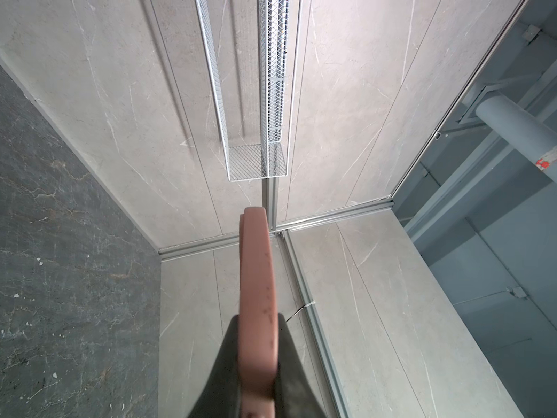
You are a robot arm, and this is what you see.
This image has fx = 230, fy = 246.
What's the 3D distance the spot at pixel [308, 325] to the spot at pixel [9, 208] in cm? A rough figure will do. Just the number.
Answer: 75
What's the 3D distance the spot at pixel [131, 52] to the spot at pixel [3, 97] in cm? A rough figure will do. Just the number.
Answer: 18
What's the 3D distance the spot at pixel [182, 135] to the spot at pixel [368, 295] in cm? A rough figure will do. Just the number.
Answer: 75
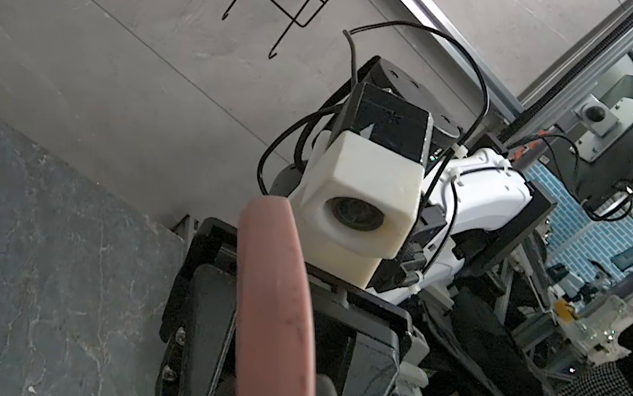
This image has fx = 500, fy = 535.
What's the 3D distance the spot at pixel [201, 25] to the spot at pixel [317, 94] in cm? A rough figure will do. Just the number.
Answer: 20
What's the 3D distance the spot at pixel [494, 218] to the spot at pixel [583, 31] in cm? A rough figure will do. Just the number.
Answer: 42
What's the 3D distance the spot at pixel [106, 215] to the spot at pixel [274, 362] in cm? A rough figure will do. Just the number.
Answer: 64
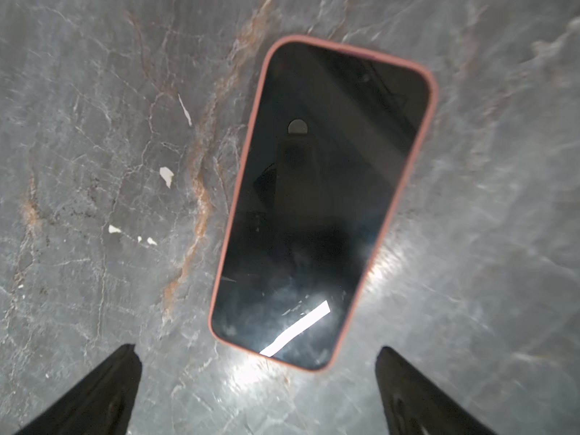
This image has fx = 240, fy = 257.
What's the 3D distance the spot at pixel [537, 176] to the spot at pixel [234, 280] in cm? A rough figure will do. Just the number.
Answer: 16
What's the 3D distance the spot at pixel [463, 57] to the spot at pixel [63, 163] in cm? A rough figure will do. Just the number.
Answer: 21
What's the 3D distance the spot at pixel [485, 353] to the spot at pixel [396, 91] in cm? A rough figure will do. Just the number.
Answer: 14
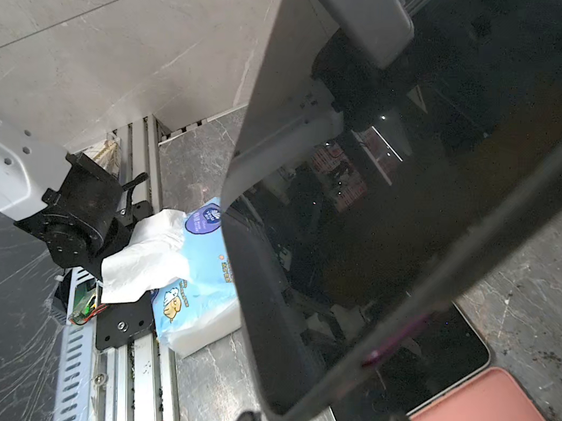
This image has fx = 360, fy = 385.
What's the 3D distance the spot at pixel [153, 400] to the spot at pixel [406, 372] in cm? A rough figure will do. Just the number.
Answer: 25
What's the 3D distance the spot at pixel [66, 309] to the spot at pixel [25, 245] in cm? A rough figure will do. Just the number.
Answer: 16
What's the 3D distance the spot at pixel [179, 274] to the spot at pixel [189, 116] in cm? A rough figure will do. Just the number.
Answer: 42
